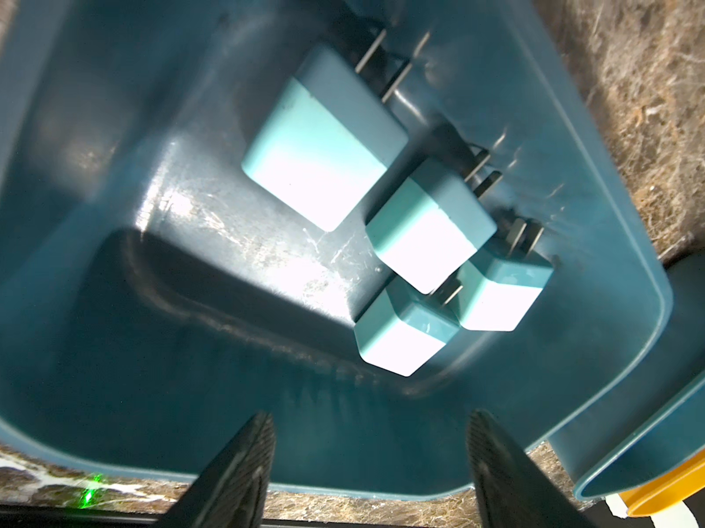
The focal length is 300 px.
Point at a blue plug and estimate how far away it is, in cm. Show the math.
Location: (317, 155)
Edge pixels: (282, 201), (367, 88)
Apparent size = sqrt((367 - 282)**2 + (201 - 88)**2) = 141 px
Actual size ~ 4.4 cm
Depth = focal length * actual size / apparent size = 300 * 4.4 / 141 = 9.4 cm
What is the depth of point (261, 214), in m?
0.130
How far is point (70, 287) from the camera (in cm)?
9.6
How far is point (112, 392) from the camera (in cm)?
10.1
